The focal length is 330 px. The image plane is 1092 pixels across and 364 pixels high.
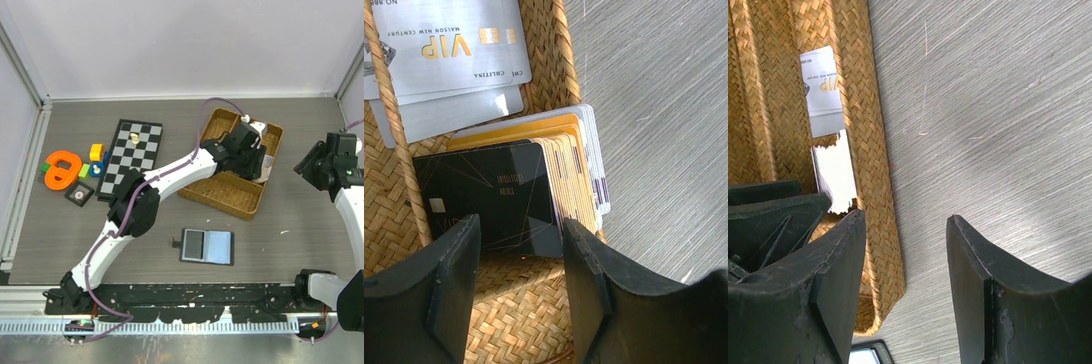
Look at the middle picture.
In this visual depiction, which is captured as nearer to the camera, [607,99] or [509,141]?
[509,141]

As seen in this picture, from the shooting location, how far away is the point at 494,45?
19.0 cm

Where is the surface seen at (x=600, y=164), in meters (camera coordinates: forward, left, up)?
(0.157, -0.025, 0.008)

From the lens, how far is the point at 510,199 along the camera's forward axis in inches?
6.12

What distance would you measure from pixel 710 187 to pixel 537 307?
0.576 feet

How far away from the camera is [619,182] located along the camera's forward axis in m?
0.25

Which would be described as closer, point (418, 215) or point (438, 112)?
point (418, 215)

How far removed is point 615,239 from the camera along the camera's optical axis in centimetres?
25.3

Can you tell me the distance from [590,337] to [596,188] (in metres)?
0.09

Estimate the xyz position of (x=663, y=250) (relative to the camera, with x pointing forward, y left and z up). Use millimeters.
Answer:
(274, -95, -56)

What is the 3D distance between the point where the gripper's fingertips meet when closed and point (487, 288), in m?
0.04

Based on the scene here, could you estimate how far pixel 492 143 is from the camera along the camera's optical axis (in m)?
0.17

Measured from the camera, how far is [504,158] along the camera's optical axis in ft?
0.49

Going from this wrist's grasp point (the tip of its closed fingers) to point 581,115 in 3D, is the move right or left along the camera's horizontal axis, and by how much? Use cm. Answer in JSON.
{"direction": "right", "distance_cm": 2.8}

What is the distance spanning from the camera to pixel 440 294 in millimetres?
75

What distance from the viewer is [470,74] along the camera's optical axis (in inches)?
7.39

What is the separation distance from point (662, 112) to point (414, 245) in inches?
7.92

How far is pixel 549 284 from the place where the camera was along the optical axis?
23.3 centimetres

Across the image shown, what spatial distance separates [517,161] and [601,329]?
90 millimetres

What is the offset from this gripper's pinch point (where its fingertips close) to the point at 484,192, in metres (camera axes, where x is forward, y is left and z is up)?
(0.013, 0.018, 0.013)

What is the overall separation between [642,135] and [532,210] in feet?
0.44

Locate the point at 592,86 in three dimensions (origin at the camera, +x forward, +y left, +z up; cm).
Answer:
(22.8, -3.2, 6.6)

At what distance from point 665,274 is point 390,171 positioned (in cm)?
22.7

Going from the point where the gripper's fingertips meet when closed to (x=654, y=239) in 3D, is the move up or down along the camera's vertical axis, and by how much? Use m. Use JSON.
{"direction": "down", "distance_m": 0.027}

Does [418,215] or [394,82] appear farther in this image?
[394,82]

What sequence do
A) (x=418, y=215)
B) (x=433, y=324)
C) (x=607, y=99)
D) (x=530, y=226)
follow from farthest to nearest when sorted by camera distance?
1. (x=607, y=99)
2. (x=530, y=226)
3. (x=418, y=215)
4. (x=433, y=324)

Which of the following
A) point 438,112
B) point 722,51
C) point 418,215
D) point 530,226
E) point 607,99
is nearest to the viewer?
point 418,215
